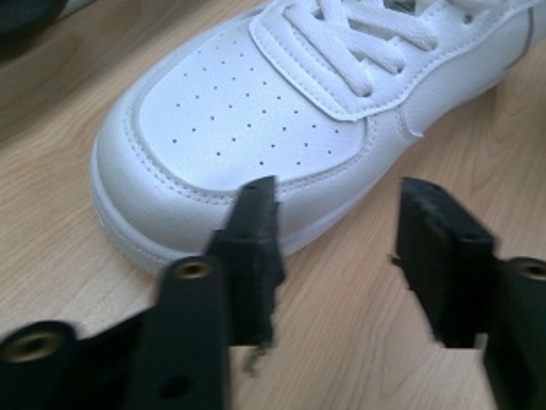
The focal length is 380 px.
Depth estimate for pixel x=133, y=278, please.
a: 0.26 metres
b: 0.43 metres
c: 0.16 metres
c: 0.16 metres
What's the spatial distance between pixel x=290, y=50 and pixel x=172, y=142?
a: 0.04 metres
b: 0.06 metres
c: 0.12 metres
d: 0.09 metres
b: 0.06 metres
Which is nearer to us in this shot, pixel x=172, y=142 or pixel x=530, y=18?
a: pixel x=530, y=18
b: pixel x=172, y=142
b: pixel x=172, y=142
If I'm looking through this camera, how far away is pixel x=295, y=99?
a: 0.15 metres
b: 0.03 metres
c: 0.05 metres
d: 0.09 metres
a: 0.15 metres
Work out how far pixel x=133, y=278 is from pixel x=144, y=92.
a: 0.01 metres
b: 0.07 metres
c: 0.03 metres
d: 0.02 metres
b: 0.07 metres
